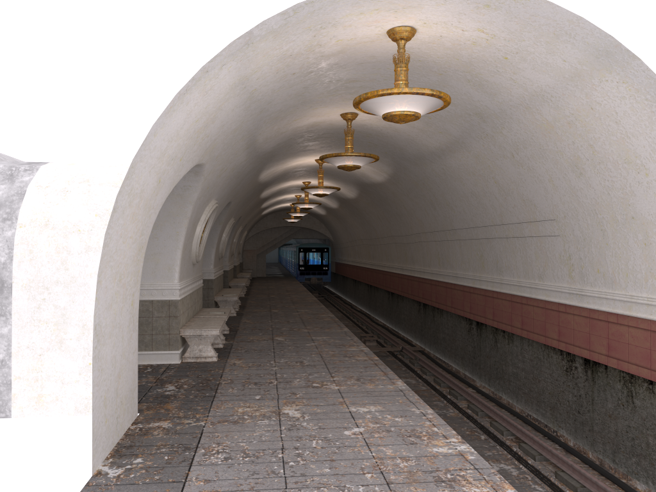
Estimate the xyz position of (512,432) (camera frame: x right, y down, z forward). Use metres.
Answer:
(2.70, 2.73, 8.30)

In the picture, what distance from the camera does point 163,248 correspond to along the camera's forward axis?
8.66m

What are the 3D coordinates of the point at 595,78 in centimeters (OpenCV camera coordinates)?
(260, -163, 553)

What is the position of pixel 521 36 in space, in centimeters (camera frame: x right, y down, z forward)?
(188, -204, 554)

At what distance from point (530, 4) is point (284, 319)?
10266 mm

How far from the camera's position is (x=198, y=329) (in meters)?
8.80

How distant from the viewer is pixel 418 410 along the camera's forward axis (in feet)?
20.3

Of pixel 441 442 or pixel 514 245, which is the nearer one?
pixel 441 442

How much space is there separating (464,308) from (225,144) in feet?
22.5

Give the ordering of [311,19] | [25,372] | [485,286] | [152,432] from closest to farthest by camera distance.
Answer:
[311,19]
[152,432]
[25,372]
[485,286]

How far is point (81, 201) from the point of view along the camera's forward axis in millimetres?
6224

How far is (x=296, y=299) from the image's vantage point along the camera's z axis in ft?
64.5

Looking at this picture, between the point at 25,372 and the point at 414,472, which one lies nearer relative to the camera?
the point at 414,472

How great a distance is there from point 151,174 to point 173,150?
0.42m

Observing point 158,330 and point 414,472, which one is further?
point 158,330

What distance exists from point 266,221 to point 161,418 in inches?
1088

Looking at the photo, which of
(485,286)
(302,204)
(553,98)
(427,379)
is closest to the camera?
(553,98)

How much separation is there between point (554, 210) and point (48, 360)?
21.8 ft

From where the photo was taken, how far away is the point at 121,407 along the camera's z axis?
208 inches

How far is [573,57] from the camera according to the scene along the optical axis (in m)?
5.46

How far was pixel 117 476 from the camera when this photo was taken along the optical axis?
172 inches

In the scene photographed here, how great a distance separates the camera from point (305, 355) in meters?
9.37

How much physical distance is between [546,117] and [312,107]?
3.45 meters
